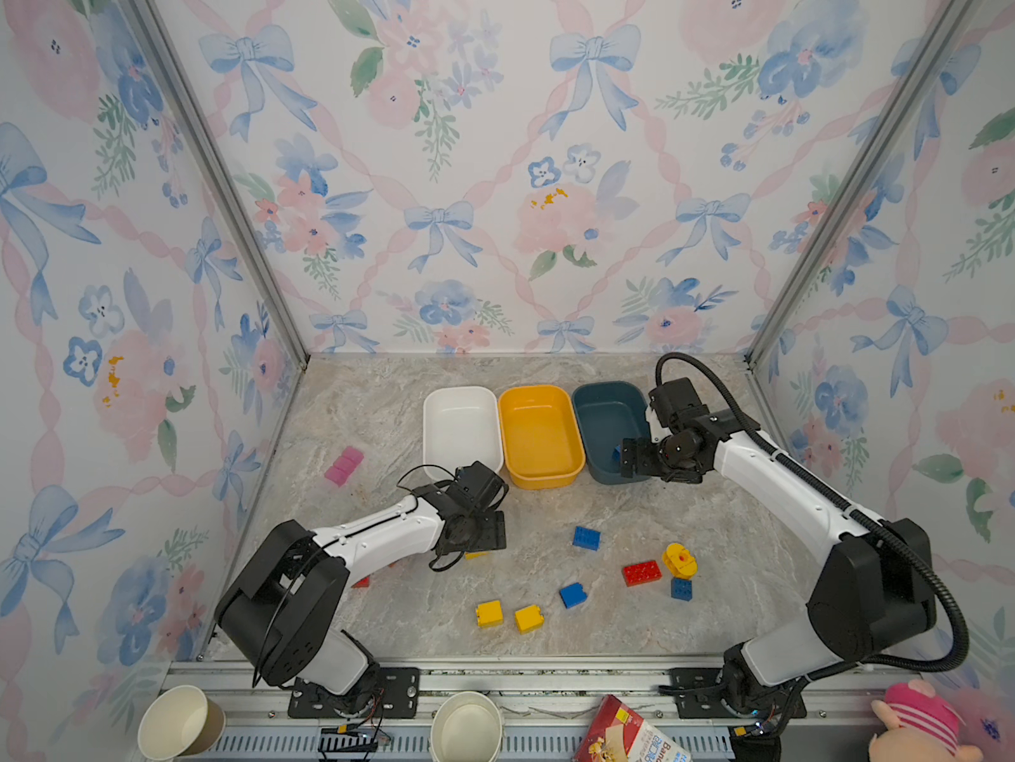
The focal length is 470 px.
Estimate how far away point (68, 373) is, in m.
0.575
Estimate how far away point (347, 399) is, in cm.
114.9
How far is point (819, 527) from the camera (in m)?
0.480
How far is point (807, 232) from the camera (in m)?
0.998
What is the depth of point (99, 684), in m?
0.638
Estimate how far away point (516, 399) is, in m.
1.084
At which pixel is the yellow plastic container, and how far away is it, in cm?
(544, 450), 103.8 cm
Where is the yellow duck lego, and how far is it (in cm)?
(677, 558), 87.2 cm
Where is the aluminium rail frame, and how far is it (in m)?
(542, 712), 0.741 m
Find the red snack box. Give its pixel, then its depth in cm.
(617, 732), 69.2 cm
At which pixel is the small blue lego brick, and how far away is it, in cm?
(682, 588), 84.6 cm
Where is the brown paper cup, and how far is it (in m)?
(200, 724), 0.652 m
